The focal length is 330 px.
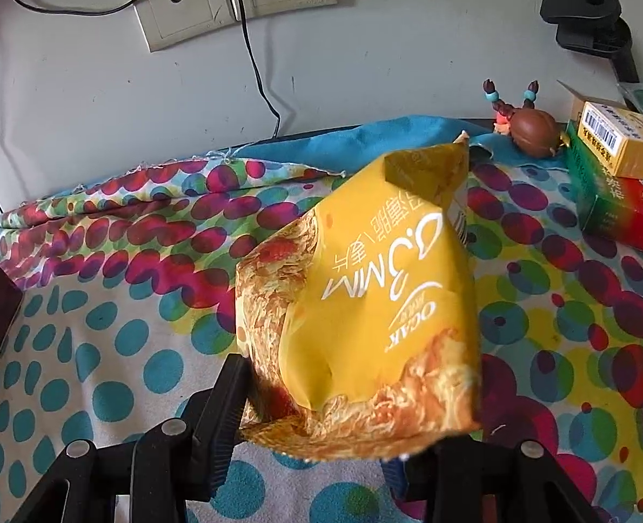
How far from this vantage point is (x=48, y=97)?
0.765 ft

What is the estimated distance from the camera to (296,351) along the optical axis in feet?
0.275

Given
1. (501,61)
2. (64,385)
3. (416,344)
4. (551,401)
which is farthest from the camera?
(501,61)

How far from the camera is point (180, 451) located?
6.3cm

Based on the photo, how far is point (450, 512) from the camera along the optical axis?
1.83 inches

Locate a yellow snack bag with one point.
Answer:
[371,323]

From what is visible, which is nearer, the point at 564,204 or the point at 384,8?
the point at 564,204

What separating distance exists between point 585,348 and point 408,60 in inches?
10.13

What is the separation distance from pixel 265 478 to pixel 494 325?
11.5 centimetres

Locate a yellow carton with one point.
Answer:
[630, 139]

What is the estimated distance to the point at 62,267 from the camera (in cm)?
21.7

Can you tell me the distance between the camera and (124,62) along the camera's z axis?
9.01 inches

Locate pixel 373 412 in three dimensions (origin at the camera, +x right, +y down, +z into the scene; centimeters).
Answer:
(1.1, 3.2, 6.5)

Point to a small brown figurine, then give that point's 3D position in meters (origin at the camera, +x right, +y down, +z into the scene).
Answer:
(528, 123), at (0.161, -0.108, 0.205)

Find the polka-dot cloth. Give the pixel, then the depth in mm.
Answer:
(90, 388), 136 mm

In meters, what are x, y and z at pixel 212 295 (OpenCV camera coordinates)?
(-0.059, 0.018, 0.170)

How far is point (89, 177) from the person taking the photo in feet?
1.020

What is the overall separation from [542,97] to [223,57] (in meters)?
0.312

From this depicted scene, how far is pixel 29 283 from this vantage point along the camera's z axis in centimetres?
21.5

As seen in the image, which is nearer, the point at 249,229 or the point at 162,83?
the point at 249,229

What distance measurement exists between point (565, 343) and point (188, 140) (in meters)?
0.340
